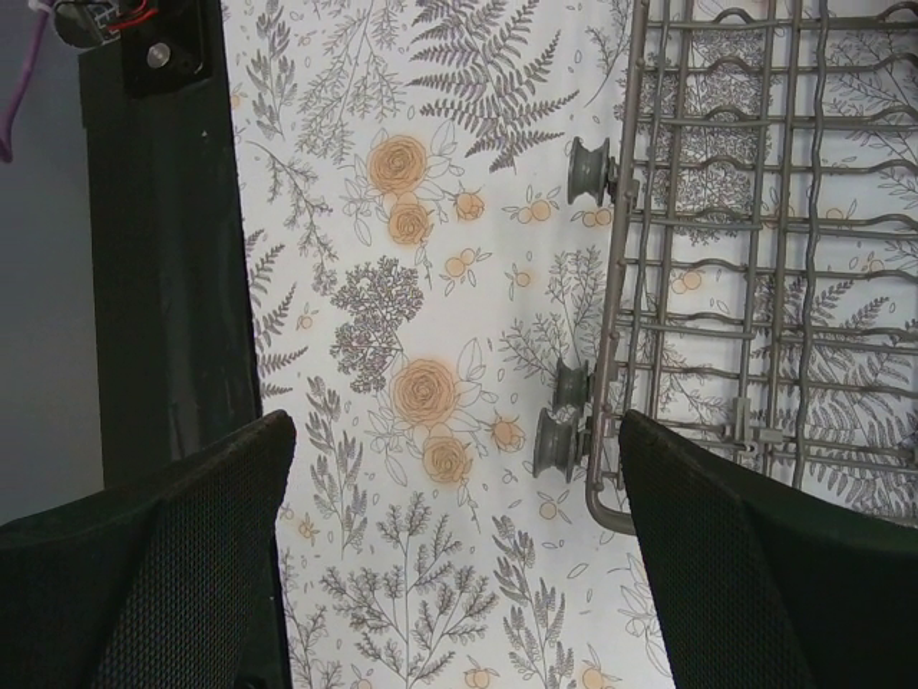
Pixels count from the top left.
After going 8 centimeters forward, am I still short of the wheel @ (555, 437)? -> No
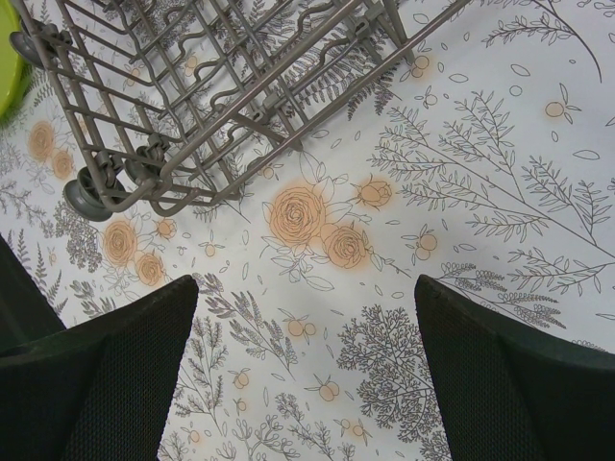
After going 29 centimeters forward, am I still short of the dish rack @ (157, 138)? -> No
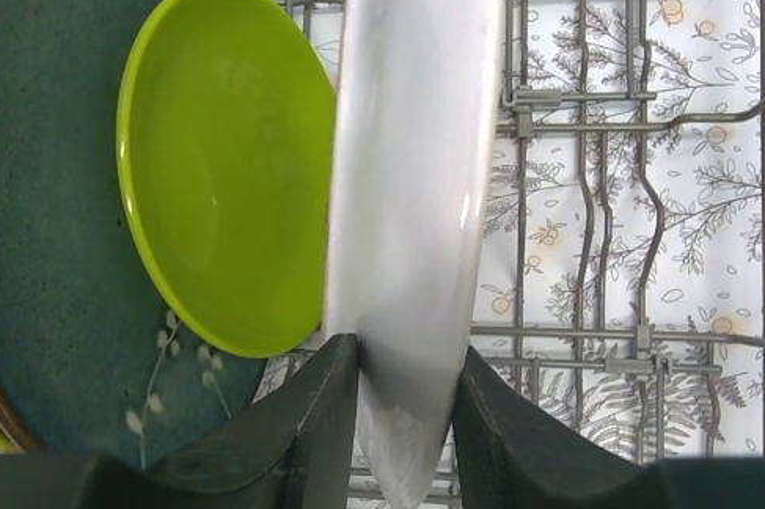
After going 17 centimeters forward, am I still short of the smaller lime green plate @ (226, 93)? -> No
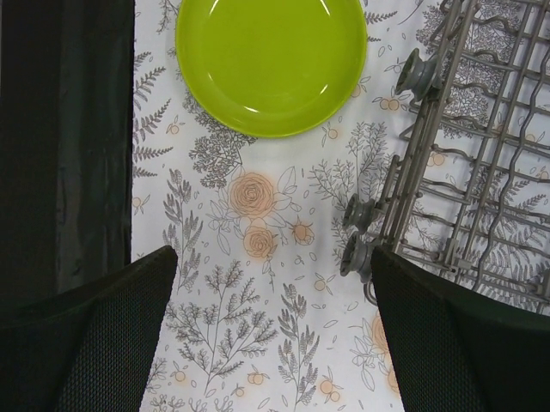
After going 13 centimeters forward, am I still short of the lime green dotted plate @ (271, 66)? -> Yes
